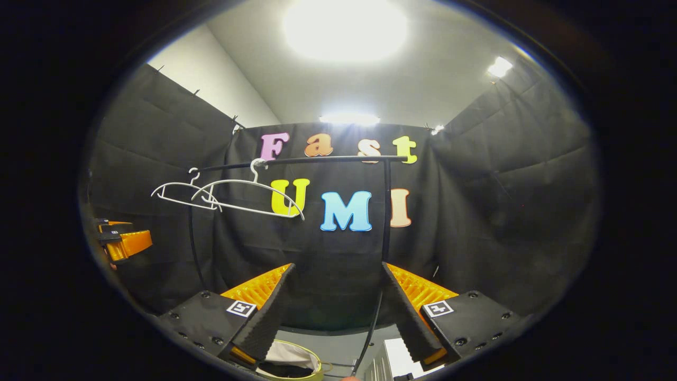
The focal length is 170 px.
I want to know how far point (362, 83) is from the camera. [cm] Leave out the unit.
203.0
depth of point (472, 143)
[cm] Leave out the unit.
71.2
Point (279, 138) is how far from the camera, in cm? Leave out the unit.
129.4
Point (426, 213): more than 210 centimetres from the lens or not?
No
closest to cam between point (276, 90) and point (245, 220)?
point (245, 220)
